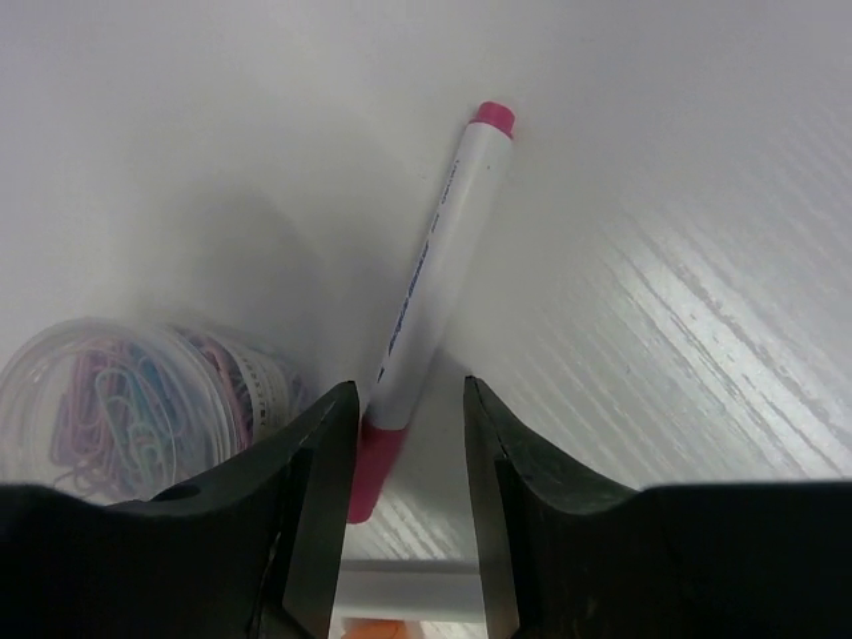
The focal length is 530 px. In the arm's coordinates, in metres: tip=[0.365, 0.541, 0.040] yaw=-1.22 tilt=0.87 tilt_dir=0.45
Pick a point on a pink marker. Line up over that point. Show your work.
Pink marker: pixel (481, 165)
Where the gripper would land: (411, 389)
Gap right in the image ~ 0.021 m
Gap up in the image ~ 0.063 m
Image right, in the arm's axes = (cos(yaw), sin(yaw)) = (cos(-1.22), sin(-1.22)) = (0.344, -0.939)
Image up, in the arm's axes = (-sin(yaw), cos(yaw)) = (0.939, 0.344)
Move = gap right * image right + gap up * image up = 0.021 * (0.344, -0.939) + 0.063 * (0.939, 0.344) = (0.066, 0.002) m
Goal = tip + move = (0.365, 0.541) + (0.066, 0.002) = (0.431, 0.543) m
Distance to move = sqrt(0.066**2 + 0.002**2) = 0.066 m
Already lined up (within 0.02 m)? 0.066 >= 0.02, so no
